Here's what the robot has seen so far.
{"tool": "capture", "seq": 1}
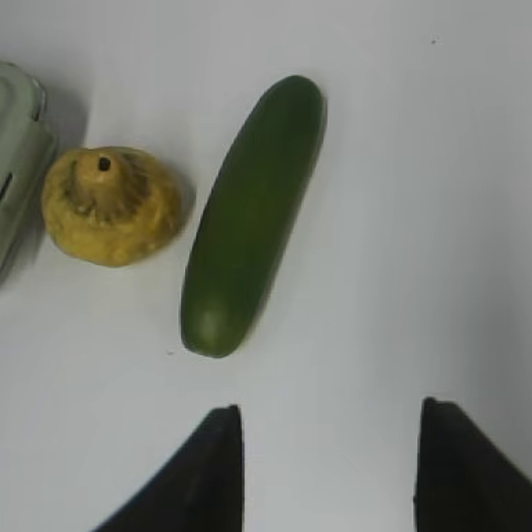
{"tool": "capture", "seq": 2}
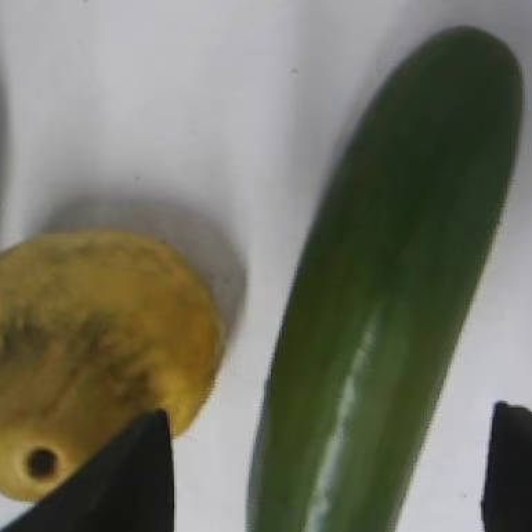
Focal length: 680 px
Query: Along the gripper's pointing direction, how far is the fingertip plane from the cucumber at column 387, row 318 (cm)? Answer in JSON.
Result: {"answer_cm": 5.7}
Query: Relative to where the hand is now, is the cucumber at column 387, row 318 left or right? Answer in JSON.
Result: {"answer": "right"}
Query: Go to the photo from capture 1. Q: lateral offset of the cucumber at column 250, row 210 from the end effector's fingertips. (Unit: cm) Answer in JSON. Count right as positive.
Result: {"right_cm": -3.8}
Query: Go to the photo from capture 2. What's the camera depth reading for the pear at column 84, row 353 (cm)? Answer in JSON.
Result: {"answer_cm": 16.1}
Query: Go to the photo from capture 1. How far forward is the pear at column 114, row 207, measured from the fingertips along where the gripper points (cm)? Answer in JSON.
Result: {"answer_cm": 25.0}
